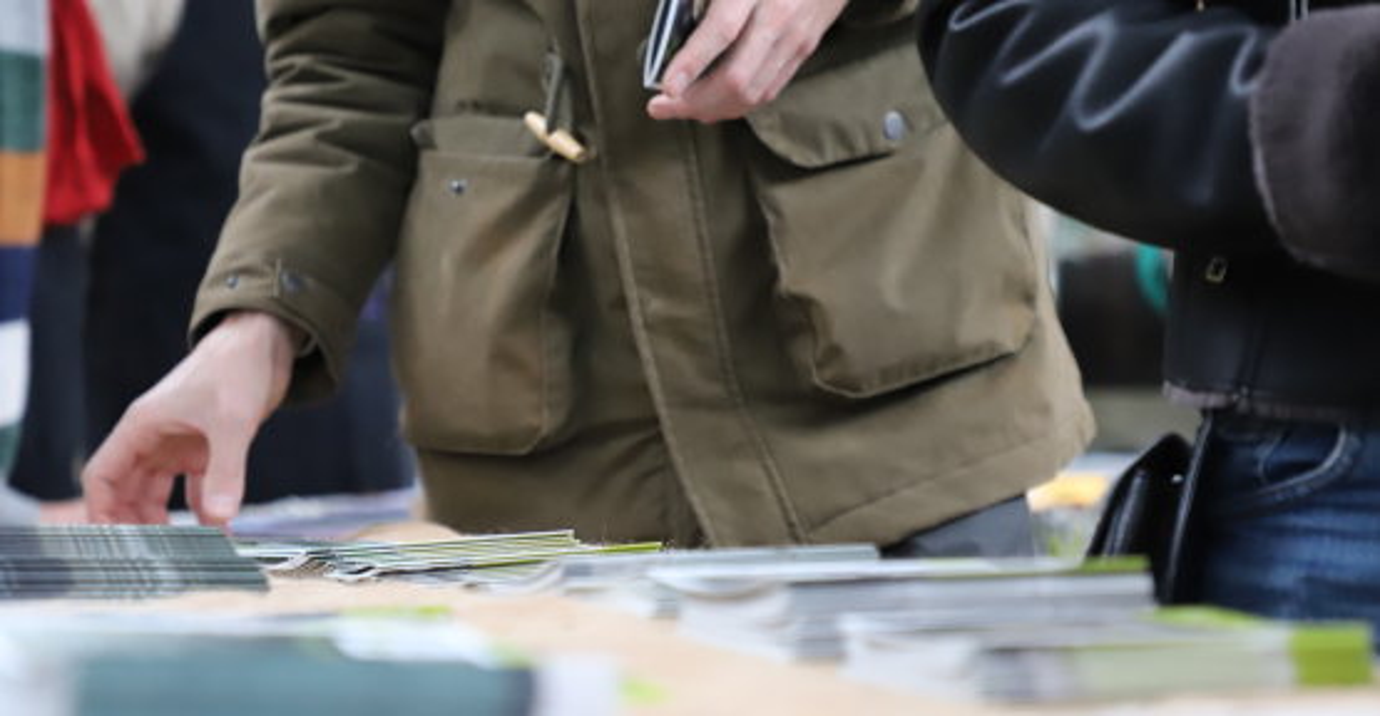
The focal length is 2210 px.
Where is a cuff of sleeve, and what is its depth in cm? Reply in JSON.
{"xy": [292, 309], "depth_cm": 178.5}
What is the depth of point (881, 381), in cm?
171.1
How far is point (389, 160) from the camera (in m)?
1.902
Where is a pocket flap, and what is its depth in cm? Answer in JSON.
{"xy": [851, 110], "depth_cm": 172.1}
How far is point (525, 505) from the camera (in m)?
1.813
